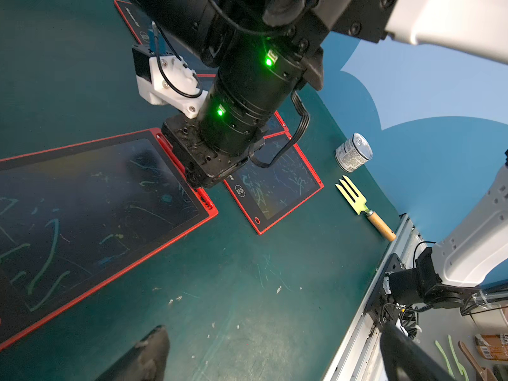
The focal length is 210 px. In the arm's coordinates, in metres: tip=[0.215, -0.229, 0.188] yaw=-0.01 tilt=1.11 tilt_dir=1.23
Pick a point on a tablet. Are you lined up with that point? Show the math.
Tablet: at (78, 209)
Where the gripper would land, going straight down: (182, 334)
Offset right in the picture ~ -0.122 m
Offset up in the picture ~ 0.101 m
Picture right, in the arm's axes = (cos(yaw), sin(yaw)) = (cos(-0.01), sin(-0.01)) = (1.000, -0.010)
Picture up, in the arm's axes = (-sin(yaw), cos(yaw)) = (0.010, 1.000)
Move = offset right * picture right + offset up * picture up = -0.122 * (1.000, -0.010) + 0.101 * (0.010, 1.000) = (-0.121, 0.102) m
Goal = tip + move = (0.215, -0.229) + (-0.121, 0.102) = (0.094, -0.127) m
Distance to move = sqrt((-0.121)**2 + 0.102**2) = 0.158 m
Lined up (within 0.02 m)? 0.158 >= 0.02, so no
